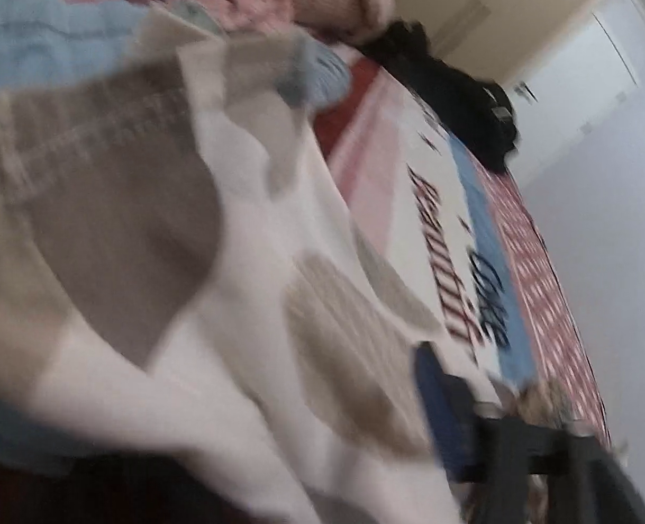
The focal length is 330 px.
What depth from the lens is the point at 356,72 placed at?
57.9 cm

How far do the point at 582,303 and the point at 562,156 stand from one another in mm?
1458

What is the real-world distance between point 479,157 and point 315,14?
1.891 ft

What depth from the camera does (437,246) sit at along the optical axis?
308 mm

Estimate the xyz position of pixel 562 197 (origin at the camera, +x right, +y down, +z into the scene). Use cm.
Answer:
(189.8, -52.8, 203.4)

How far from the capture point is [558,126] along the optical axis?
2.010 metres

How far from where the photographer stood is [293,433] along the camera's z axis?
0.099m

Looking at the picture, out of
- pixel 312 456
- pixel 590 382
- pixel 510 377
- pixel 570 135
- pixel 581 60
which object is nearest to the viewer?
pixel 312 456

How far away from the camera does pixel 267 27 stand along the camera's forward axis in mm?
290

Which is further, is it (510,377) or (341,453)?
(510,377)

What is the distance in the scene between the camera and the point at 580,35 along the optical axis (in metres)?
1.409

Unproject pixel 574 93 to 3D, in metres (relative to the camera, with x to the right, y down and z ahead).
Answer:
(2.016, -1.391, 1.767)

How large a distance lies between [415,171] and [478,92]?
0.554m

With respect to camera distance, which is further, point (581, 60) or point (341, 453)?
point (581, 60)

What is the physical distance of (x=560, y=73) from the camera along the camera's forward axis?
5.576 feet

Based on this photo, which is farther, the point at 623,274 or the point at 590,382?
the point at 623,274

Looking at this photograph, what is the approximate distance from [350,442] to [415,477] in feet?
0.159

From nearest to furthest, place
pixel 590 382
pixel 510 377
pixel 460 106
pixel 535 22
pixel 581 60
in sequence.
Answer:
pixel 510 377
pixel 590 382
pixel 460 106
pixel 535 22
pixel 581 60

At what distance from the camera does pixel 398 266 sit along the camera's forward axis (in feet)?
0.798

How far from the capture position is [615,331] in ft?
3.979

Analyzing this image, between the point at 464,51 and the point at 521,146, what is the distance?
1210mm

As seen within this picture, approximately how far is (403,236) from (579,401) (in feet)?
1.147

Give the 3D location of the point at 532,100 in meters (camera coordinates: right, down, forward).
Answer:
(1.629, -1.297, 1.935)
